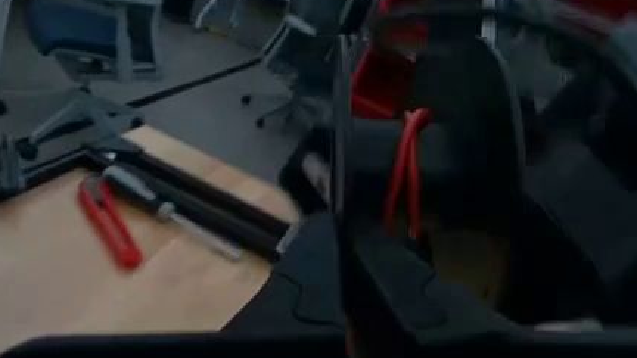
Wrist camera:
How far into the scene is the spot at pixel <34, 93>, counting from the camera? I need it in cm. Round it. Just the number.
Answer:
239
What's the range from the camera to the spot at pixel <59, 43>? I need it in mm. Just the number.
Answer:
1791
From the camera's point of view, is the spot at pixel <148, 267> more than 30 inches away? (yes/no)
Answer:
No
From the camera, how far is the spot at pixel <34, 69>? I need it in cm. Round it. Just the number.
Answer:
260
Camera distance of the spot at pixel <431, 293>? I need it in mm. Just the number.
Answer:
69
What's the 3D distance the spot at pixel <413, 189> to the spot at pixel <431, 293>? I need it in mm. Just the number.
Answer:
51
